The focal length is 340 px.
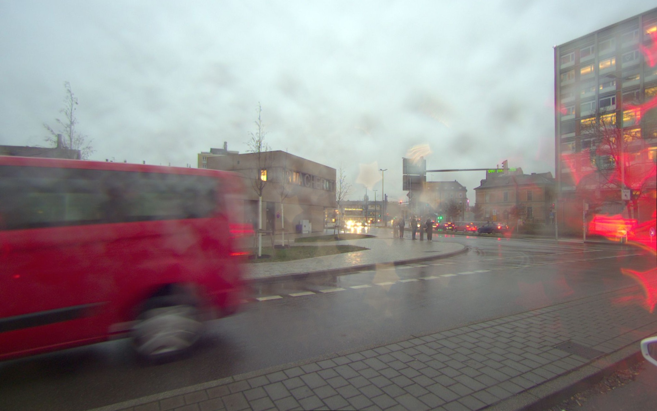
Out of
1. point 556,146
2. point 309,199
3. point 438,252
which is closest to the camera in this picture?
point 438,252

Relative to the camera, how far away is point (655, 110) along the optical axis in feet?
33.1

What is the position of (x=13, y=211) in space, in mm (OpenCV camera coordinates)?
(-2678, 26, 2842)

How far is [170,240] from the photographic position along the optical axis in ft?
11.3

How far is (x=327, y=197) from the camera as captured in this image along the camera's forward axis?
4095cm

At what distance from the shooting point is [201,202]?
3.65m

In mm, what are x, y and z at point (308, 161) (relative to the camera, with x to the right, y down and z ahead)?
(-2408, -4886, 36596)

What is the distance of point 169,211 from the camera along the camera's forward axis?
3.54 meters

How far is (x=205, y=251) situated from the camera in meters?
3.65

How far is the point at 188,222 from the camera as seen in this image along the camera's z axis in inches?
142

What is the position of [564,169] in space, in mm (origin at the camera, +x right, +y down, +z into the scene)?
(49740, -8003, 71786)

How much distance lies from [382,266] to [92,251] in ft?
26.5

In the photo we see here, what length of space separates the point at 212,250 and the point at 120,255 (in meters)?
0.85

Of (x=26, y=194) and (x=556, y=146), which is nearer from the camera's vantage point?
(x=26, y=194)

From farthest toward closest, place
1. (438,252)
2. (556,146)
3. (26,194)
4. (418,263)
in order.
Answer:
(556,146), (438,252), (418,263), (26,194)

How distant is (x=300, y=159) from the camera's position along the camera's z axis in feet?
114

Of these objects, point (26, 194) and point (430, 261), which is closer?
point (26, 194)

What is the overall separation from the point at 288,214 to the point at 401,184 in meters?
12.1

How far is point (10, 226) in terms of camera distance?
9.16ft

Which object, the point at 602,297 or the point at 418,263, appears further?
the point at 602,297

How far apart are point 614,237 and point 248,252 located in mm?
29487

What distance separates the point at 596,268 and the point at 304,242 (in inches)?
850

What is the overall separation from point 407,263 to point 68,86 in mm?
9472
